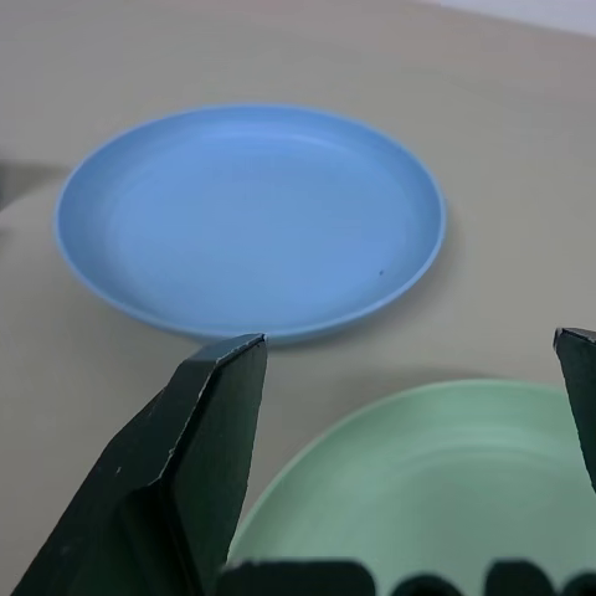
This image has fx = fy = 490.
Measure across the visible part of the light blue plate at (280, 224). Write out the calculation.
Physical size ~ 17.8 cm
Edges: (56, 213), (443, 232)
Size in pixels = sqrt((443 - 56)**2 + (232 - 213)**2) = 387 px
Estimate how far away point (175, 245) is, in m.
0.24
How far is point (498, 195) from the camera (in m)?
0.29
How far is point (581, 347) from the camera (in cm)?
9.2
